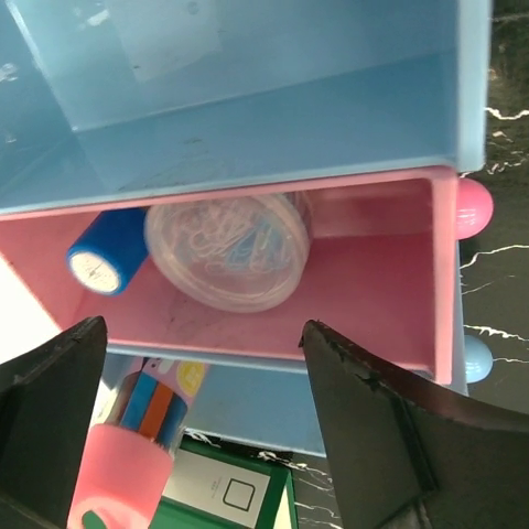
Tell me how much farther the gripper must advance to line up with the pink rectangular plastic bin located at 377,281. Looks like 25 mm.
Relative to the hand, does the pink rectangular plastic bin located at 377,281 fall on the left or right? Right, as far as I can tell.
